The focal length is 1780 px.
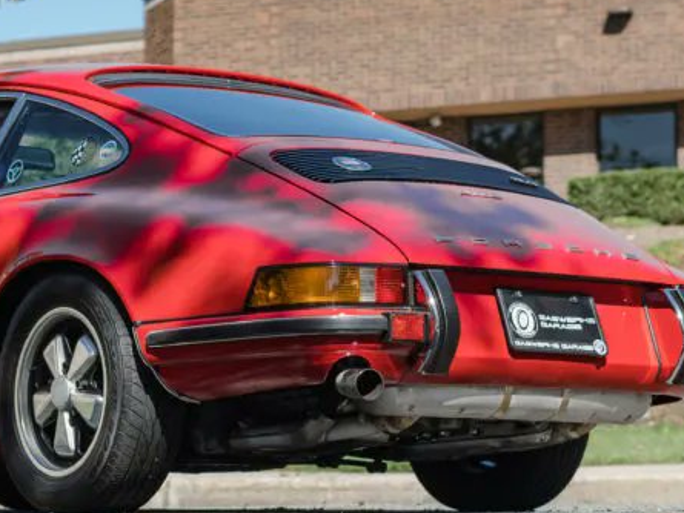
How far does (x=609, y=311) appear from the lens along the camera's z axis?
5.96 metres

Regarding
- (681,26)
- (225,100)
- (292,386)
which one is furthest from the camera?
(681,26)

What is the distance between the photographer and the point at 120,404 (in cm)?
565

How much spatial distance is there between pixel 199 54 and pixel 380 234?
23813 mm

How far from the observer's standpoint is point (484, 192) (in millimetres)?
6139

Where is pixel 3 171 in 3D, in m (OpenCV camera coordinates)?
(-1.23, -0.31, 6.43)

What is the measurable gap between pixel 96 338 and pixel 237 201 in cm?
68

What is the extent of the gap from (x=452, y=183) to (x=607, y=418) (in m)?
0.95

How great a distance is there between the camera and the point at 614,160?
28862mm

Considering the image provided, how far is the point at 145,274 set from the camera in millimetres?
5551

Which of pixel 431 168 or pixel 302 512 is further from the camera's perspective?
pixel 302 512

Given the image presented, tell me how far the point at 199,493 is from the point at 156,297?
3649mm

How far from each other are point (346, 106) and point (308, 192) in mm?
1926

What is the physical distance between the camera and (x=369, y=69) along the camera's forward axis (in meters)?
28.6

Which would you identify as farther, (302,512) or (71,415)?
(302,512)

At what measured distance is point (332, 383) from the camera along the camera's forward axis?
17.5 feet

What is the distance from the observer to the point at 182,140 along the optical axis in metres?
5.92

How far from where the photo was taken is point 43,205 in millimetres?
5990

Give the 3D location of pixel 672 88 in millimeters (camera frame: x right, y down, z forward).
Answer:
(5004, -2546, 27769)

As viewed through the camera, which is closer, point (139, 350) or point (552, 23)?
point (139, 350)

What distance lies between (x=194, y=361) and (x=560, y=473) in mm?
2306

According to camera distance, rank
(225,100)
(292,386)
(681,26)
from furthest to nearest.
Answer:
(681,26) → (225,100) → (292,386)

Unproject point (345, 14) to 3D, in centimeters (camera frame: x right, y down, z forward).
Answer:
(4, -384, 2863)
